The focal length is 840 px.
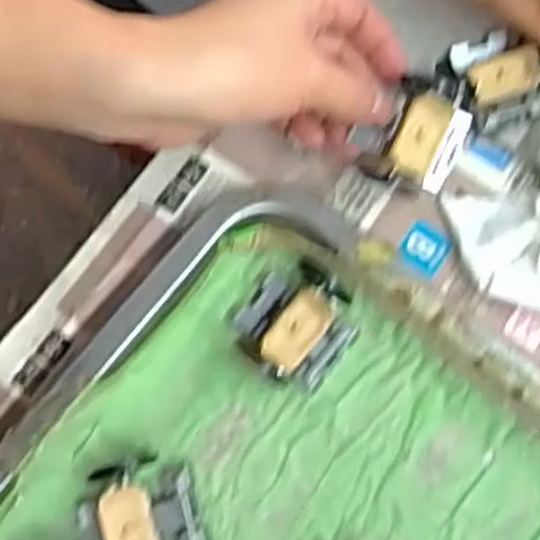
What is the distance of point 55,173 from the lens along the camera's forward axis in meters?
1.225

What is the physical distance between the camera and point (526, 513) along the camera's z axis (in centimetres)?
34.6

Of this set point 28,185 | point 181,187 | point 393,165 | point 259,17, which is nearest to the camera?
point 259,17

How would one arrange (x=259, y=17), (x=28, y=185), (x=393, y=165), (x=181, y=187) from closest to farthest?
(x=259, y=17) < (x=393, y=165) < (x=181, y=187) < (x=28, y=185)

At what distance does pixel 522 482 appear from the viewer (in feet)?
1.138

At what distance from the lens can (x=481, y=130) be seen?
37.1 cm

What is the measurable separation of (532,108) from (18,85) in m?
0.219

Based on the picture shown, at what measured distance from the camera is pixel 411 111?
1.083 ft

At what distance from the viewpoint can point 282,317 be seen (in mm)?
343

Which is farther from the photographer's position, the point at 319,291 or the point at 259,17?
the point at 319,291

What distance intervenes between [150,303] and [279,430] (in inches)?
2.94

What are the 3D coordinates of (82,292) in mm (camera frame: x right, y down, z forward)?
(-81, 9, 375)

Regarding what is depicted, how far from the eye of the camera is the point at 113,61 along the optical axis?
266 millimetres

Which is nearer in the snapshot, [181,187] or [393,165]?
[393,165]

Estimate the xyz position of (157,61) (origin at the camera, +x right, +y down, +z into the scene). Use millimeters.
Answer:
(-36, -67, 268)

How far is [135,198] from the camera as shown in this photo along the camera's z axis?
386 mm

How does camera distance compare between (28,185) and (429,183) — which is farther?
(28,185)

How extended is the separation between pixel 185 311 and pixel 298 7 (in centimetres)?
13.7

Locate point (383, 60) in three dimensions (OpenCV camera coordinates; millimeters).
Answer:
(47, -87, 342)

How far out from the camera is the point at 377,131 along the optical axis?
0.346 metres

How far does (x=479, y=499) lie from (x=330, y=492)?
6.1 centimetres

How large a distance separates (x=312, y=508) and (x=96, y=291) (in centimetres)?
13.0

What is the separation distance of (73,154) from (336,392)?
0.950m
